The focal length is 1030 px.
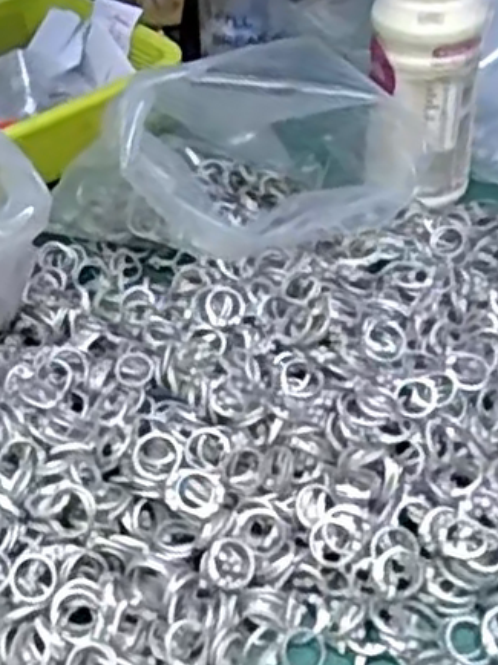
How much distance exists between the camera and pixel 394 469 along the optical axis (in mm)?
472

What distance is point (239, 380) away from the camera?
49.8cm

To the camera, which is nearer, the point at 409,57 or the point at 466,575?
the point at 466,575

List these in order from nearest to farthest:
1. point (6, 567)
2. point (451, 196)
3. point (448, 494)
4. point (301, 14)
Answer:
1. point (6, 567)
2. point (448, 494)
3. point (451, 196)
4. point (301, 14)

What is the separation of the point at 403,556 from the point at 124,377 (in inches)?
6.28

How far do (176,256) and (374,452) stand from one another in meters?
0.215

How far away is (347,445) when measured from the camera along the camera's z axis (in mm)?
487

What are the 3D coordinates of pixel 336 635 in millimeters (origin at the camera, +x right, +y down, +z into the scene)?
(35, 123, 441)

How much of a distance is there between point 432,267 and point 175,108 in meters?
0.169

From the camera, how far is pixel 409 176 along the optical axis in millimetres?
576

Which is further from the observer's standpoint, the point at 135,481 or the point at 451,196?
the point at 451,196

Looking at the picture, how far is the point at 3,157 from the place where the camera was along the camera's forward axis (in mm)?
507

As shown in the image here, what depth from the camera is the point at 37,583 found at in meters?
0.438

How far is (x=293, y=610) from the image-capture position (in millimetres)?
446

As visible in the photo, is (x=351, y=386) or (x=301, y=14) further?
(x=301, y=14)

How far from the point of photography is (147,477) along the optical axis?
0.468m

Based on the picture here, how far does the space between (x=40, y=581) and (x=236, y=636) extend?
8.5cm

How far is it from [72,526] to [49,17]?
0.488m

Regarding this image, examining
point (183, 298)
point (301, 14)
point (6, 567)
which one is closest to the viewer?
point (6, 567)

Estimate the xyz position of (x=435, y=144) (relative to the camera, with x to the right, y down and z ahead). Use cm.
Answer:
(11.7, -11.9, 65.5)

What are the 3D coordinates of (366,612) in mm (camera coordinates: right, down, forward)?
(48, 115, 447)

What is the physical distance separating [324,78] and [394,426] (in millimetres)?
200

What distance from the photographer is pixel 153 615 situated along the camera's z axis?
1.439 feet
